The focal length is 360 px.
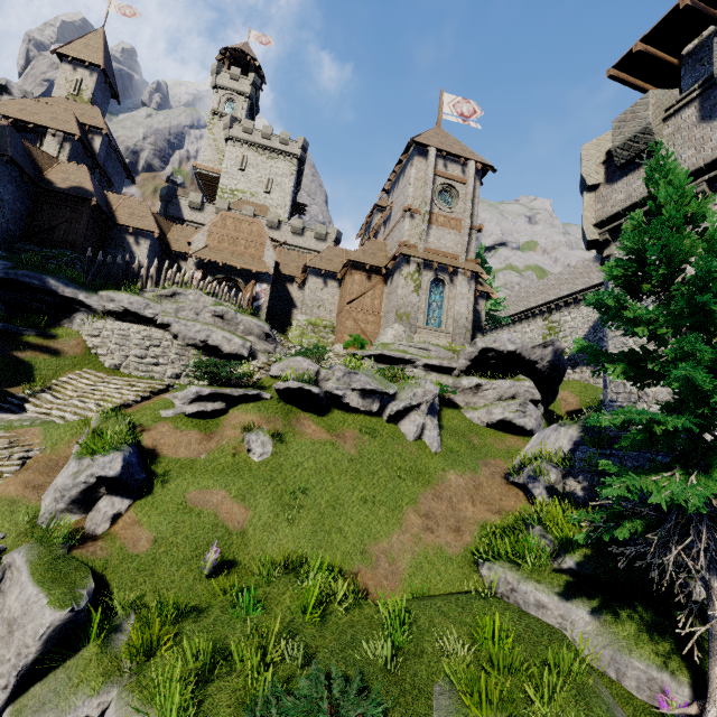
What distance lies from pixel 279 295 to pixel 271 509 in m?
24.2

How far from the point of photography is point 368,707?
4863 millimetres

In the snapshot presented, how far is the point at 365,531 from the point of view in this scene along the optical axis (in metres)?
10.9

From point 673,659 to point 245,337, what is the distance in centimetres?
2004

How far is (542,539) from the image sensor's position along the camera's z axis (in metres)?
10.0

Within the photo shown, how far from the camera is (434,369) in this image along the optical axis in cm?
2277

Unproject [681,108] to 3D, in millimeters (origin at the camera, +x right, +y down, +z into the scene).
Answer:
(9882, -7656, 10961)

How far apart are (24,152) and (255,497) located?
27.1 metres

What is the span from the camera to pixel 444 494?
13.0m

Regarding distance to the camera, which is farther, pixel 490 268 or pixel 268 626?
pixel 490 268

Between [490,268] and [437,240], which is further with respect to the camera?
[490,268]

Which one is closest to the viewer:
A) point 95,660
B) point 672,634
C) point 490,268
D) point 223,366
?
point 95,660

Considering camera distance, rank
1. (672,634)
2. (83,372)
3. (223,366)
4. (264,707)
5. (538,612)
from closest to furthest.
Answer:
(264,707), (672,634), (538,612), (223,366), (83,372)

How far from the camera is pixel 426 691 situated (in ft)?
19.7

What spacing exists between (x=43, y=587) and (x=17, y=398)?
1070cm

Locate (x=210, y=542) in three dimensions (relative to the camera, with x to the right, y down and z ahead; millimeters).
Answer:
(-3924, 4872, 9477)

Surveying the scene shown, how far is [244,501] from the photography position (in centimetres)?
1068

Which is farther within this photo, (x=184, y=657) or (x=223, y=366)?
(x=223, y=366)

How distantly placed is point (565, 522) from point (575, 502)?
2049mm

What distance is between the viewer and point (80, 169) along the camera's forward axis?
24953 mm

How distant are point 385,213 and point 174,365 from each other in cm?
2178

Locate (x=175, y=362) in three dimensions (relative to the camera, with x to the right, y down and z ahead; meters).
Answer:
(-9.60, 0.21, 18.80)

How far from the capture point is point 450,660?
266 inches
